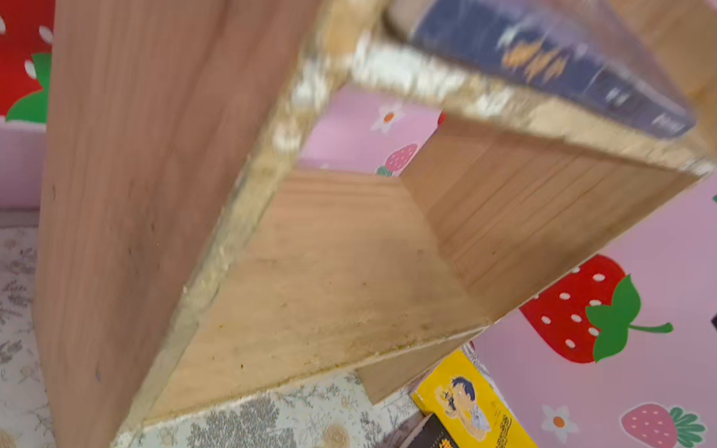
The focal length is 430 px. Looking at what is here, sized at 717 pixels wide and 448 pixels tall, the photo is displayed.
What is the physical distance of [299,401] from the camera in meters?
0.517

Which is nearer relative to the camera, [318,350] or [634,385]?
[318,350]

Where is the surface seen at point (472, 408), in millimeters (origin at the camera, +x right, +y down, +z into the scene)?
(170, 265, 659)

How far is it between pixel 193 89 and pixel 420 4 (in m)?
0.065

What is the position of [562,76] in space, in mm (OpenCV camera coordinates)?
(53, -35, 132)

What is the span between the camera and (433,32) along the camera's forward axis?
9.3 centimetres

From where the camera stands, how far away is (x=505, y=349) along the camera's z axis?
0.825 meters

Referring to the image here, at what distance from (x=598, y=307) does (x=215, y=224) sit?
0.751 m

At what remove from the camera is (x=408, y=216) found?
50.6cm

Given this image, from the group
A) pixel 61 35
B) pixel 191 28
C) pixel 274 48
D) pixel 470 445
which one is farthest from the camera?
pixel 470 445

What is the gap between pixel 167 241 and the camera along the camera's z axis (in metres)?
0.136

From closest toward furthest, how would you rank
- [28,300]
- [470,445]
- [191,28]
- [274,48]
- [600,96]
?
1. [274,48]
2. [191,28]
3. [600,96]
4. [28,300]
5. [470,445]

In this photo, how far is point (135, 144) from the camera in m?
0.155

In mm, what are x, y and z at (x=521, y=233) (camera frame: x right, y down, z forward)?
(156, 13, 456)

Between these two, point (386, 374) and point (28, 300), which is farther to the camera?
point (386, 374)

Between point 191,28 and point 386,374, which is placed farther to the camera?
point 386,374

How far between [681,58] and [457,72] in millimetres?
333

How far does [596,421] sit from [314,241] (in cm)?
61.1

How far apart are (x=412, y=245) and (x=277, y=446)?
259 millimetres

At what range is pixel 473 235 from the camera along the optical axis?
19.22 inches

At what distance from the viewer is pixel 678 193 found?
369 mm

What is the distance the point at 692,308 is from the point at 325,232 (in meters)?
0.557

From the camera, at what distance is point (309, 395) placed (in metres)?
0.531
